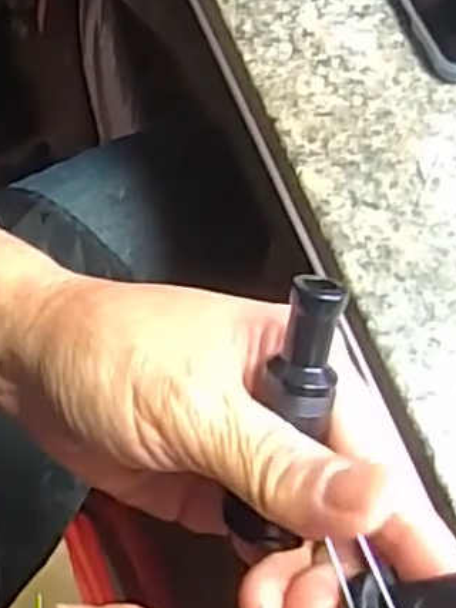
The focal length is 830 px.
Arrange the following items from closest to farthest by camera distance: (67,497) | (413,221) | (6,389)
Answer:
(6,389)
(413,221)
(67,497)

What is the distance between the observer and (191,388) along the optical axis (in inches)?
7.57

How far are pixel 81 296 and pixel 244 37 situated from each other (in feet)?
0.584

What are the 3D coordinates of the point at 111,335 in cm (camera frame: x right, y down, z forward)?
(-2.9, 0.8, 20.2)

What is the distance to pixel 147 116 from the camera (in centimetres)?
88.8

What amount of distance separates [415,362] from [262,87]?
5.01 inches

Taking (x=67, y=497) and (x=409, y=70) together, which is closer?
(x=409, y=70)

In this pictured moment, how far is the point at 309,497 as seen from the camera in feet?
0.578

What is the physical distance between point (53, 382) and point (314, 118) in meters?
0.177

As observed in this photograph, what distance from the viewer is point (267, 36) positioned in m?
0.347

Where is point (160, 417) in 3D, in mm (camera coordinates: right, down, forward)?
(-16, 26, 191)

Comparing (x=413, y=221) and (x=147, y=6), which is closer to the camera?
(x=413, y=221)

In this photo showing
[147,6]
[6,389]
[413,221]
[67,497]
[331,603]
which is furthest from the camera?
[147,6]

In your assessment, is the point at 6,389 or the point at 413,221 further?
the point at 413,221

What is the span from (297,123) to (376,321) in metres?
0.088

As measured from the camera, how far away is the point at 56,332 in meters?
0.211

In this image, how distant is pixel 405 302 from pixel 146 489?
126 mm

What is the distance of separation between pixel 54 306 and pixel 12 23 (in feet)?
3.822

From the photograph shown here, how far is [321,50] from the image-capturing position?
346 millimetres

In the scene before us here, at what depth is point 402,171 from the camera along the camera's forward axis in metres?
0.328

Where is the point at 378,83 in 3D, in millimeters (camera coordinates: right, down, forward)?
(62, -92, 343)

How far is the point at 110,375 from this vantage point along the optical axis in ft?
0.650

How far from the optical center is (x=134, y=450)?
198 mm
